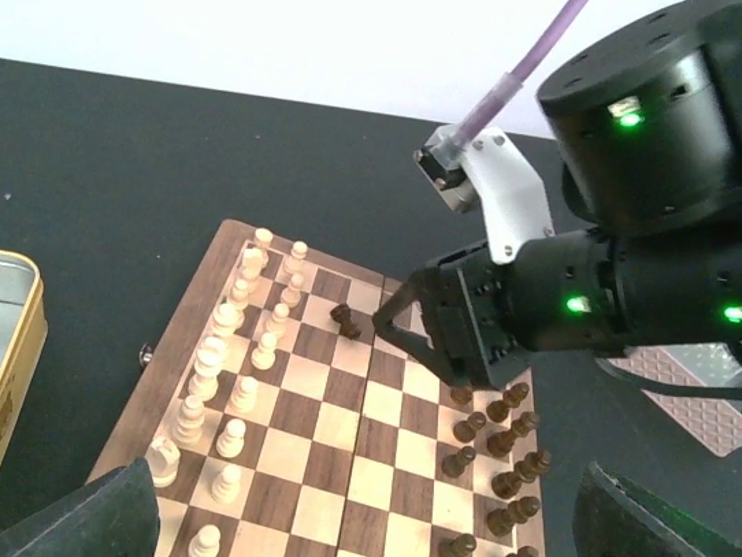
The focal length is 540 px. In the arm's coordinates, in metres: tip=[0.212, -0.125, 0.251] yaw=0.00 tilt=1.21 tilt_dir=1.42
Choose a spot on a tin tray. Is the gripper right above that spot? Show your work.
Tin tray: pixel (11, 393)
Where the gripper would land: below the picture
Gap right in the picture ≈ -0.133 m
Gap up in the picture ≈ 0.125 m
Picture right, in the arm's axes = (cos(yaw), sin(yaw)) = (cos(0.00), sin(0.00)) = (1.000, 0.000)
Picture up, in the arm's axes = (-sin(yaw), cos(yaw)) = (0.000, 1.000)
Move = gap right · picture right + gap up · picture up = -0.133 · (1.000, 0.000) + 0.125 · (0.000, 1.000) = (-0.133, 0.125) m
Target = tip + move = (0.212, -0.125) + (-0.133, 0.125) = (0.079, 0.000) m
Distance to move = √((-0.133)² + 0.125²) = 0.183 m
Lined up (within 0.02 m)? 0.183 ≥ 0.02, so no
